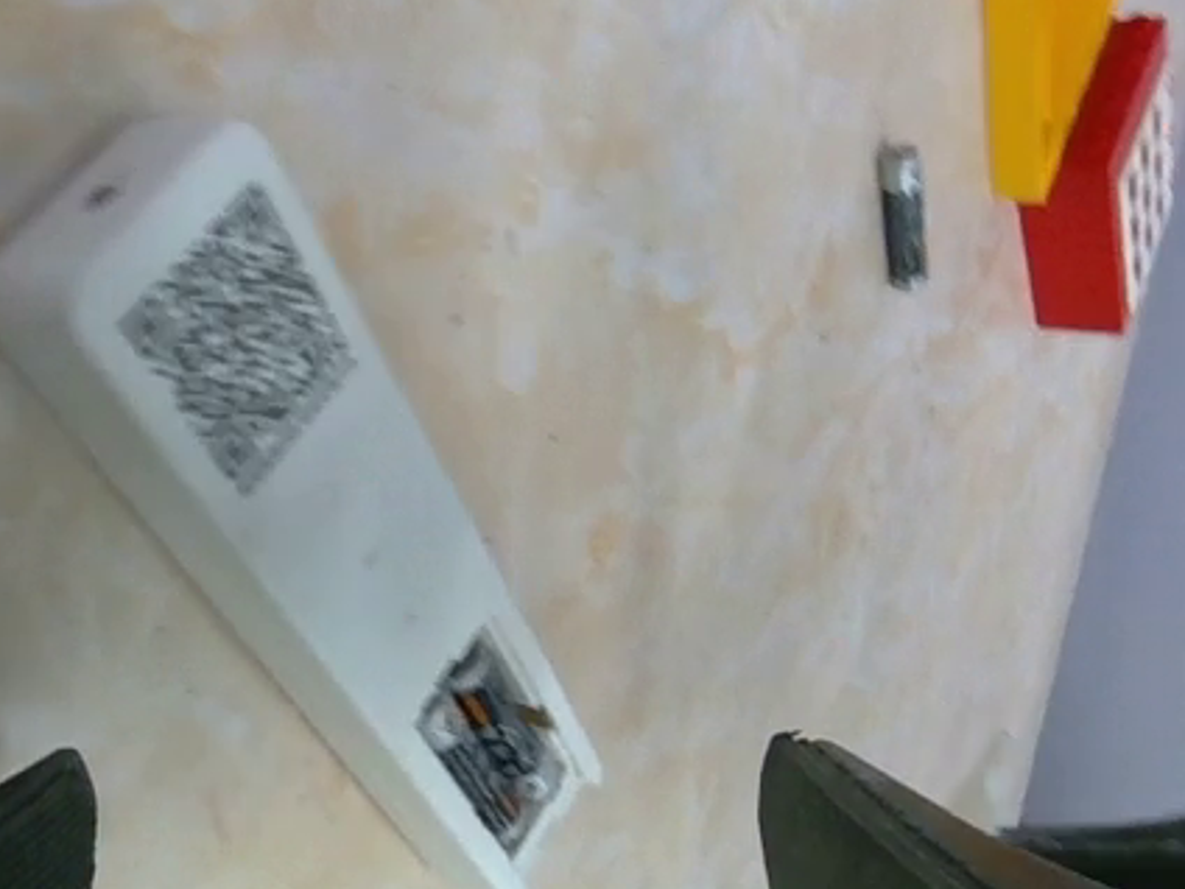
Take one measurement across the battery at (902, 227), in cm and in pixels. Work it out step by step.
True size ≈ 4.2 cm
Edges: (899, 143), (905, 288)
Size in pixels = sqrt((905 - 899)^2 + (288 - 143)^2) = 145 px
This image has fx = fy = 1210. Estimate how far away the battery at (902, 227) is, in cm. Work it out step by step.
Distance = focal length * true size / size in pixels = 1210 * 4.2 / 145 = 35.0 cm
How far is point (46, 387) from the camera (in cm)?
14.1
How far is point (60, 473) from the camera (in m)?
0.153
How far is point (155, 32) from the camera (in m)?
0.149
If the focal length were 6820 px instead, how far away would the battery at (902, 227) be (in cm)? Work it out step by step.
Distance = focal length * true size / size in pixels = 6820 * 4.2 / 145 = 197.5 cm
